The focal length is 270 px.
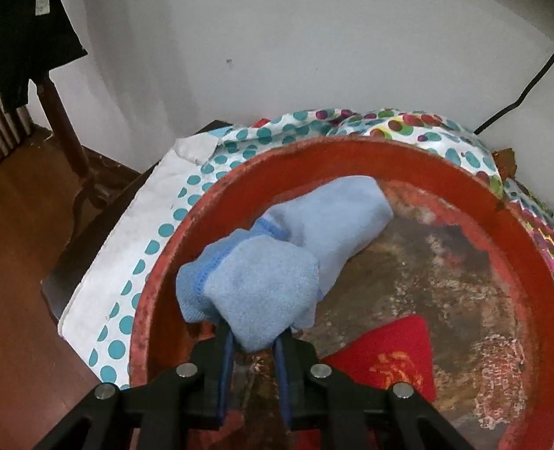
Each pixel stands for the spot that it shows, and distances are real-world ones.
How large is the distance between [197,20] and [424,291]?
572 millimetres

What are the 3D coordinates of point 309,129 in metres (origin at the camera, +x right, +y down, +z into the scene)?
(0.058, -0.163, 0.439)

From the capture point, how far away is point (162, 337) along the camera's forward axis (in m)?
0.11

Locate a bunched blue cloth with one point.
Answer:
[253,289]

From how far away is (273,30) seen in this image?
37.3 cm

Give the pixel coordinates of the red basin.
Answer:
(520, 258)

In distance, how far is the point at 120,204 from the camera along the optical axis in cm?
39.5

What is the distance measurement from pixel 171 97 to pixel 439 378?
2.395 ft

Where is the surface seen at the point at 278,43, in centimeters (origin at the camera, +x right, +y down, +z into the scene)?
(1.0, -31.1, 38.8)

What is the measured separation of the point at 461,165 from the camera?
25.1cm

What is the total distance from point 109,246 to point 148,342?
12.09 inches

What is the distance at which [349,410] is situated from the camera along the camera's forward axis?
0.06 meters

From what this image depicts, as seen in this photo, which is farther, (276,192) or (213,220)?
(276,192)

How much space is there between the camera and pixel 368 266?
18.3 centimetres

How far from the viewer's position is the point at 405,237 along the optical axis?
202mm

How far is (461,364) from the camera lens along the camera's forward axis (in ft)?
0.45

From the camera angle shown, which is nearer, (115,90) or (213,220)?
(213,220)

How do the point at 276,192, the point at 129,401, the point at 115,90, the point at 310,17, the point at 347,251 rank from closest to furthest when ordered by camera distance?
1. the point at 129,401
2. the point at 347,251
3. the point at 276,192
4. the point at 310,17
5. the point at 115,90

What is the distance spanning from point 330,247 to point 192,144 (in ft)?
1.32
